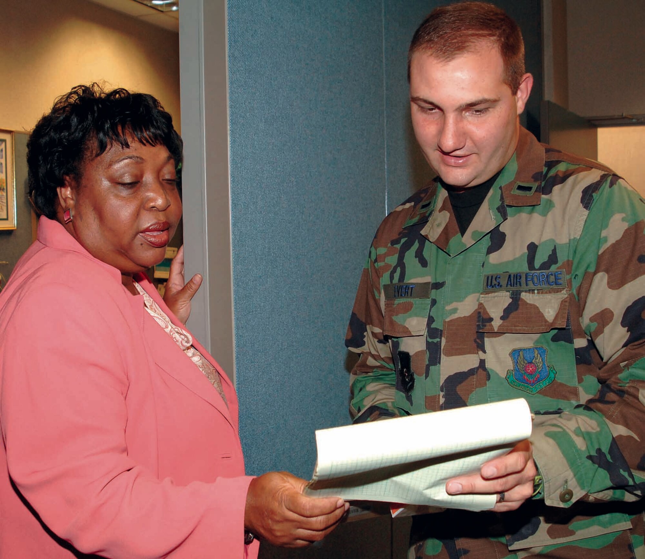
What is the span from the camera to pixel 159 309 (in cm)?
127

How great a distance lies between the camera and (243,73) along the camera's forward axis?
62.8 inches

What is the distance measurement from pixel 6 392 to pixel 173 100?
12.0 feet

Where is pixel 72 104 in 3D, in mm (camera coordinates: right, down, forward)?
(-458, -320, 1093)

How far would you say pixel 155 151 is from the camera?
1144 millimetres

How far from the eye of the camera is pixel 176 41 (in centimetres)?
424

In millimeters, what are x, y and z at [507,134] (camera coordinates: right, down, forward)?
(382, -300, 1231)

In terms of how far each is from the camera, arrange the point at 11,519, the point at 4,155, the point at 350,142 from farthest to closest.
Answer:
the point at 4,155, the point at 350,142, the point at 11,519

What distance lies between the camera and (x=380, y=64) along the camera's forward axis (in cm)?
213

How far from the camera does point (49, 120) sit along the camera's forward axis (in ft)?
3.57

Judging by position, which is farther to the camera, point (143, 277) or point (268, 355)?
point (268, 355)

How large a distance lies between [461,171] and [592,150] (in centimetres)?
386

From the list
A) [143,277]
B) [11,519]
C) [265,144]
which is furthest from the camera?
[265,144]

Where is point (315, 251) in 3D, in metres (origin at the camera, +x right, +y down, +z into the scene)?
(-0.02, -0.09, 1.85)

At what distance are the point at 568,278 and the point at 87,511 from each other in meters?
0.93

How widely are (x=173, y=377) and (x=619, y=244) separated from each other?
2.77ft

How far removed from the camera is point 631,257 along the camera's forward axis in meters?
1.05

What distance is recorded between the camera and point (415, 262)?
1.40 meters

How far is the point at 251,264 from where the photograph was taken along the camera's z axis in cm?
163

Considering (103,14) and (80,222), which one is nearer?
(80,222)

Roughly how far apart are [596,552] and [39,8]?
3.40 metres

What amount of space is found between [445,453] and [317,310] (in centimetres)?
112
